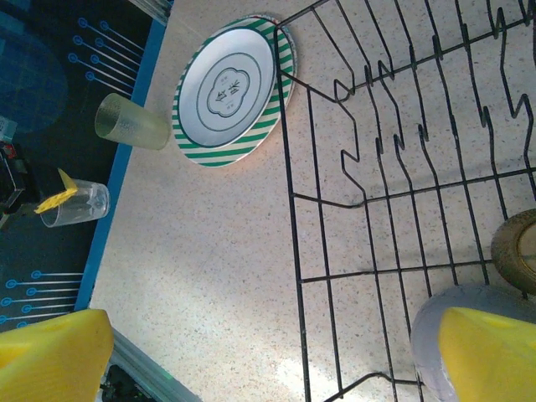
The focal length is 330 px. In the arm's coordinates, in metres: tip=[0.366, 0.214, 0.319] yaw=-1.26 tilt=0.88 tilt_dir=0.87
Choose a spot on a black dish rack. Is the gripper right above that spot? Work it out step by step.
Black dish rack: at (382, 74)
Going straight down, the gripper lands at: (431, 296)
Offset right in the image ≈ -0.023 m
Offset up in the image ≈ 0.268 m
Image right, in the arm's axes = (cos(yaw), sin(yaw)) = (cos(-1.26), sin(-1.26)) = (0.306, -0.952)
Image up, in the arm's axes = (-sin(yaw), cos(yaw)) = (0.952, 0.306)
Move = offset right × image right + offset up × image up = -0.023 × (0.306, -0.952) + 0.268 × (0.952, 0.306) = (0.248, 0.104) m
New position = tip + move = (0.366, 0.214) + (0.248, 0.104) = (0.614, 0.318) m
Distance to move = √(0.248² + 0.104²) = 0.269 m
Lined up (within 0.02 m)? 0.269 ≥ 0.02, so no
